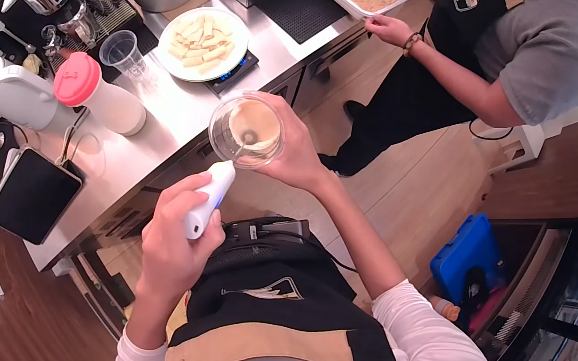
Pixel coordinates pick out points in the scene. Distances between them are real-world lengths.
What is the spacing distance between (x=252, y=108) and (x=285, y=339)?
30.5 centimetres

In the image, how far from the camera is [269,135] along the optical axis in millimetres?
408

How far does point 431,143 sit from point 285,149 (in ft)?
4.653

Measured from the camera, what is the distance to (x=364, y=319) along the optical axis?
243mm

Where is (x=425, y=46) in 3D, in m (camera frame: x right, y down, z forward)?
(0.324, -0.291, 0.518)

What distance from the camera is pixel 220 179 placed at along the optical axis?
26.7 cm

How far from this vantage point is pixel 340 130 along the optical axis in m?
1.433

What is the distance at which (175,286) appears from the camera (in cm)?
24.2

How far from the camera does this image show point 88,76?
0.325 meters

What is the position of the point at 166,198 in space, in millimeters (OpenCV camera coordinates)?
(-102, 16, 215)

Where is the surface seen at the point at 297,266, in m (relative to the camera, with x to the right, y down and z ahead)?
(0.015, 0.127, 0.397)

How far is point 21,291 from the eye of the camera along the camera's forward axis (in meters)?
0.466

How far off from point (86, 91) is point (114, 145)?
11.66 inches

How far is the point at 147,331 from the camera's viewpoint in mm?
262

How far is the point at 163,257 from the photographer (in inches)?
8.20

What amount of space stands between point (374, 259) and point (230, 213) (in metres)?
1.046

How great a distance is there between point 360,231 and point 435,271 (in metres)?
1.122
